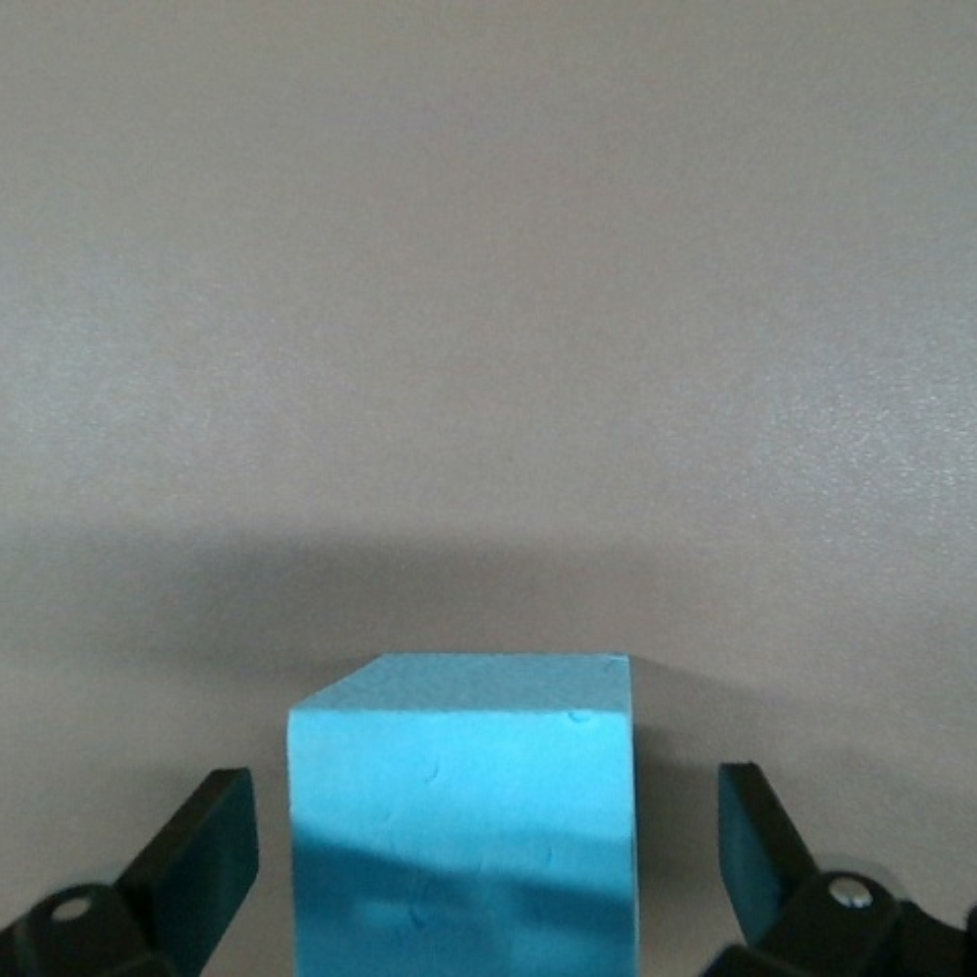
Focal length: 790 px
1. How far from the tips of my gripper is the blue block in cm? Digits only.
3.5
